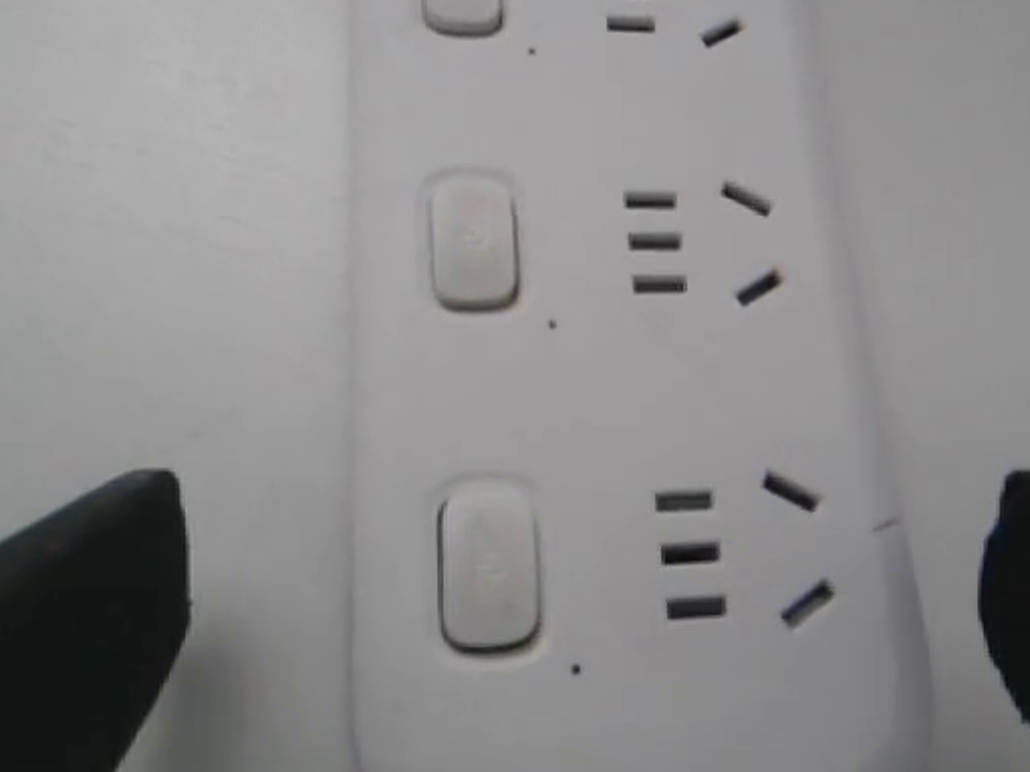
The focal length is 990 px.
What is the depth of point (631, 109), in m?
0.14
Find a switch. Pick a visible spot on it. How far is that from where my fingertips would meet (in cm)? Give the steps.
Where the fingertips would meet: pixel (600, 580), depth ≈ 12.0 cm
Switch: pixel (490, 603), depth ≈ 11.5 cm
Forward = object depth - fingertip depth = 11.5 - 12.0 = -0.5 cm
Right of the fingertips ≈ -1.3 cm
Down from the fingertips ≈ 0.1 cm
Distance = √(forward² + right² + down²) = √((-0.5)² + (-1.3)² + 0.1²) = 1.4 cm
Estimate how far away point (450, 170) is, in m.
0.13
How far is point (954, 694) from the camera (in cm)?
14.7
